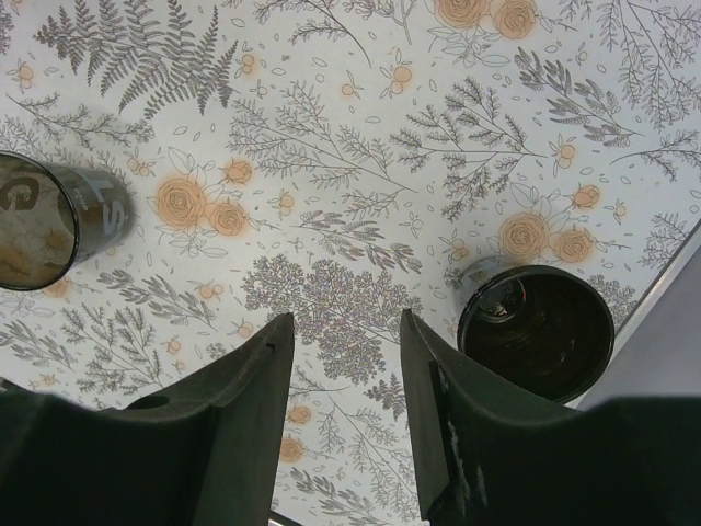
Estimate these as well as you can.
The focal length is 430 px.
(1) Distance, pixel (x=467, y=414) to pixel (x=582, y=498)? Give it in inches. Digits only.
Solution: 1
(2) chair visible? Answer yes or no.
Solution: No.
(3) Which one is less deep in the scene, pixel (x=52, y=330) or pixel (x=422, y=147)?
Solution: pixel (x=422, y=147)
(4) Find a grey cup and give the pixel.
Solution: (x=49, y=219)
